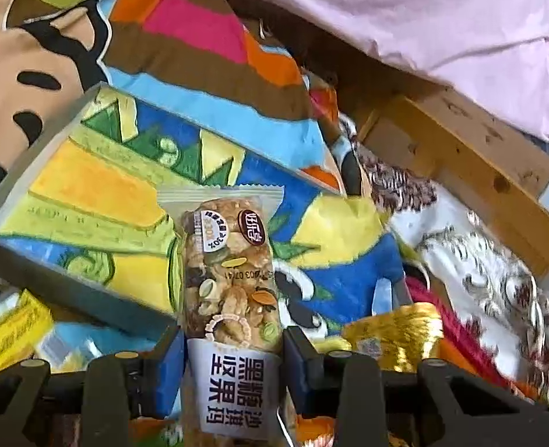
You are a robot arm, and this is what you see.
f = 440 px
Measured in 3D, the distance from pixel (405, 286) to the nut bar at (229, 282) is 11 in.
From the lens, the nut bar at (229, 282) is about 6 in away.
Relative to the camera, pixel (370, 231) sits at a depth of 19 in.
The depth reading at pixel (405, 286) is 16 in.
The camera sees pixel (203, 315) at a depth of 6 in.
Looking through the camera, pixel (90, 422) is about 3 in away.
